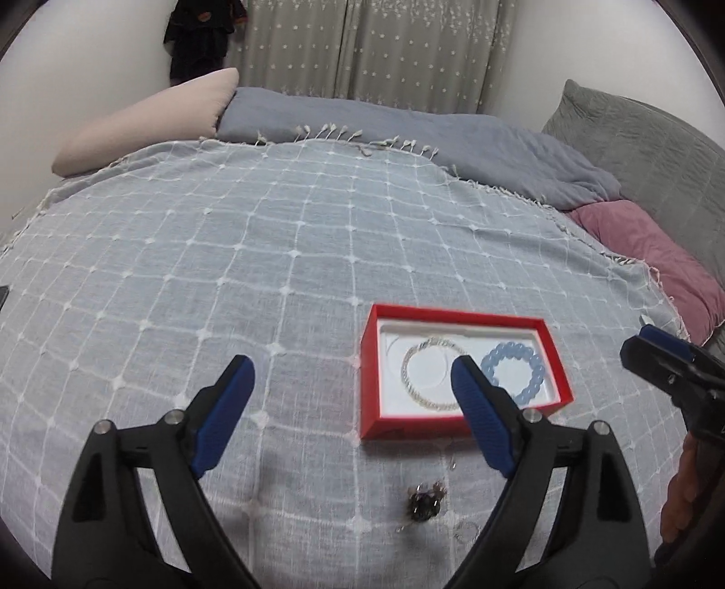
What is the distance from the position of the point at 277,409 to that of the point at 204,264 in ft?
0.639

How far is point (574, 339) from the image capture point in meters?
0.293

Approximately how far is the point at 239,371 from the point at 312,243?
261 mm

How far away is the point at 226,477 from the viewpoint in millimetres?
146

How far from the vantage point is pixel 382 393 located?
0.183m

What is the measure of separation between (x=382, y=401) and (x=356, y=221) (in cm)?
28.8

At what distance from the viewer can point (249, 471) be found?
0.504 feet

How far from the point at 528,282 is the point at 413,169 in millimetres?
401

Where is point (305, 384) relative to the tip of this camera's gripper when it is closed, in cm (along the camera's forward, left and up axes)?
(8.5, 3.7, -4.6)

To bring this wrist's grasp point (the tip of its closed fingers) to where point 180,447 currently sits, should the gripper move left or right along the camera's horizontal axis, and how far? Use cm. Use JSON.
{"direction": "left", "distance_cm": 4.8}

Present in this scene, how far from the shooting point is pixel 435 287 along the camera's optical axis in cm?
32.6

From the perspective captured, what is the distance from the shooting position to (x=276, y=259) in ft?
1.051

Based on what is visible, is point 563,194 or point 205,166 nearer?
point 205,166

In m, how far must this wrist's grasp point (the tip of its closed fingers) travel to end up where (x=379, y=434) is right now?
0.085

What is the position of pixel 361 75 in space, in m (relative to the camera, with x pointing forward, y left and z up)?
(1.714, -0.083, 1.625)

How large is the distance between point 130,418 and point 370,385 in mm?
199

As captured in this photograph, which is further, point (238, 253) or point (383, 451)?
point (238, 253)

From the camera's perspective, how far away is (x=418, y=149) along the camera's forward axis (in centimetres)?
65.2

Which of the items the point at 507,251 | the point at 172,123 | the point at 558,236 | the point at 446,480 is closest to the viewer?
the point at 446,480

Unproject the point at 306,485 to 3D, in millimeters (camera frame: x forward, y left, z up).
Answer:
(154, 31, -138)

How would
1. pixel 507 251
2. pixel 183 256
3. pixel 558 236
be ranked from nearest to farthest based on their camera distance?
1. pixel 183 256
2. pixel 507 251
3. pixel 558 236

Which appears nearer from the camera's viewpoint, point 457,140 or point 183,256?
point 183,256

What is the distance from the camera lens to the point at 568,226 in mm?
599

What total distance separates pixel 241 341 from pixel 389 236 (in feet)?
0.820

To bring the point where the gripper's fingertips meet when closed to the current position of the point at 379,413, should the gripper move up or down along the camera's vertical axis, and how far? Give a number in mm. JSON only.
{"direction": "down", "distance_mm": 41}

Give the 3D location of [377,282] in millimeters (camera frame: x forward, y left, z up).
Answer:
(315, -31, 3)

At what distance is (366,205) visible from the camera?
17.88 inches
